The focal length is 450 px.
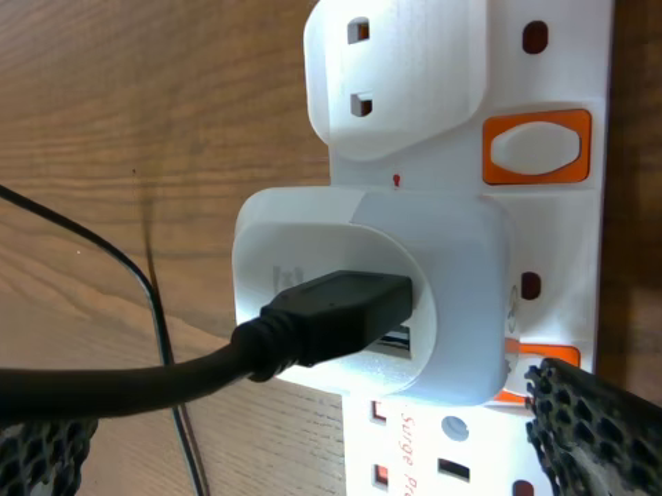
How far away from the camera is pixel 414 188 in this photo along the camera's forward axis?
115mm

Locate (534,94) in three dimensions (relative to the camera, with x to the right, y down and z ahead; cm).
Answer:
(4.3, -3.3, 9.9)

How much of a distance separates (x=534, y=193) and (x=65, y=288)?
0.282 meters

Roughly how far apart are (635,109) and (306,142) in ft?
0.306

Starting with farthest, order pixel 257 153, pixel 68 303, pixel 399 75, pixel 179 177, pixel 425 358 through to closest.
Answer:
1. pixel 68 303
2. pixel 179 177
3. pixel 257 153
4. pixel 399 75
5. pixel 425 358

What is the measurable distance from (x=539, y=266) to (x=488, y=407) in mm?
38

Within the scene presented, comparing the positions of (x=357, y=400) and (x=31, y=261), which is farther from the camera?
(x=31, y=261)

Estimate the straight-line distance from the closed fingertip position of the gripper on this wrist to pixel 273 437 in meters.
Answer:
0.113

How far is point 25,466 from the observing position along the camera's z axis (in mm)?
70

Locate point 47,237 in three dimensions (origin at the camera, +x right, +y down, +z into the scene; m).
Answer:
(-0.187, -0.007, 0.278)

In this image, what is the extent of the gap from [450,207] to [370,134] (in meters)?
0.037

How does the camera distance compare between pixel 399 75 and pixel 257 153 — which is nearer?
pixel 399 75

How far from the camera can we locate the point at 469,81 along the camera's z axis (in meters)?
0.100

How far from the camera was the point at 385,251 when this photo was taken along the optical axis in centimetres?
8.5

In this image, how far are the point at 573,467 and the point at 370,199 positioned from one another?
62 mm

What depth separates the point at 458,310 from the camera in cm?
8.2

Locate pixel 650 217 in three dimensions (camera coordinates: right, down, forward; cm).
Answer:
(7.5, -0.7, 11.2)

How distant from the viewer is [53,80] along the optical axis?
0.791 feet

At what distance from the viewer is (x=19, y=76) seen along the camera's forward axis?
0.856 feet

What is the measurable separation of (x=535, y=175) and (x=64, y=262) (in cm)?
27.6

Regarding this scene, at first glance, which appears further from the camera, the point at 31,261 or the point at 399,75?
the point at 31,261

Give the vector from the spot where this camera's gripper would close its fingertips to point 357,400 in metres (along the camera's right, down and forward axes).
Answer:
(0.017, 0.012, 0.043)

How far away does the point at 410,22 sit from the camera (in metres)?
0.104

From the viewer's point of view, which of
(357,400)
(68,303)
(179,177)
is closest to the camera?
(357,400)

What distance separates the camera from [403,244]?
0.277 feet

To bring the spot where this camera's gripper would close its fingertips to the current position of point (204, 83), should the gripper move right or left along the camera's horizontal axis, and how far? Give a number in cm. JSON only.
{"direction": "left", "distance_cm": 4.3}

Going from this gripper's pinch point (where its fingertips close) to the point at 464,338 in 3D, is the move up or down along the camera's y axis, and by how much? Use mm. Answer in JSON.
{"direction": "up", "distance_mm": 18}
